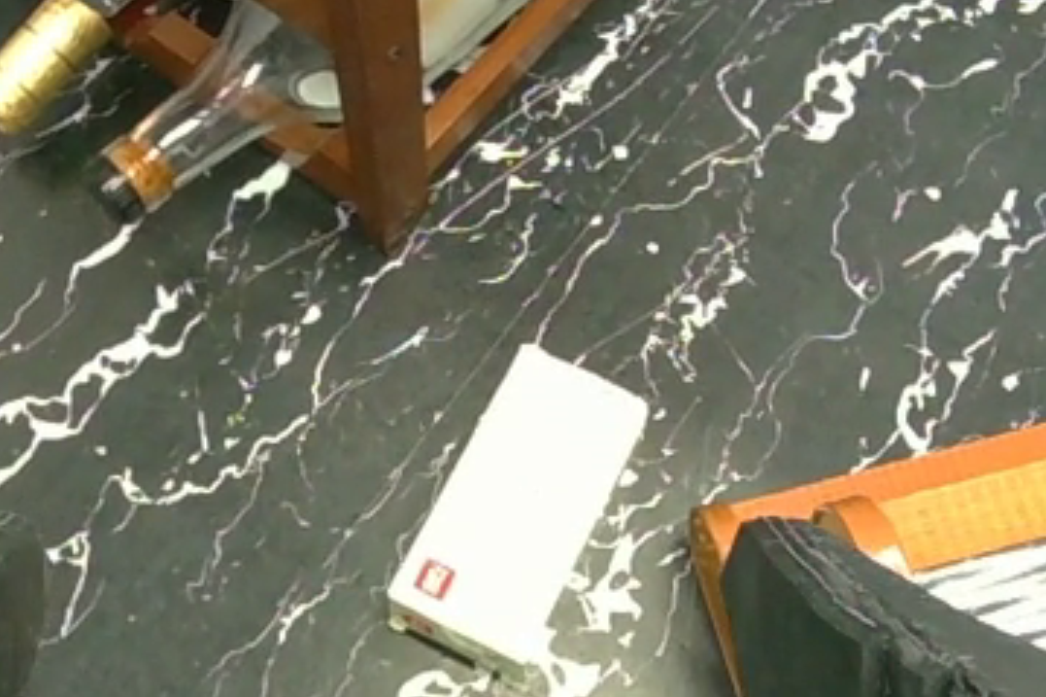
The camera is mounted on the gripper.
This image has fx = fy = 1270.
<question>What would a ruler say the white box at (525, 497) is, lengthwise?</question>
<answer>114 mm</answer>
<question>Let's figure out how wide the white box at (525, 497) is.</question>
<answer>53 mm</answer>
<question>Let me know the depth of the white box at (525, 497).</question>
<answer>462 mm</answer>
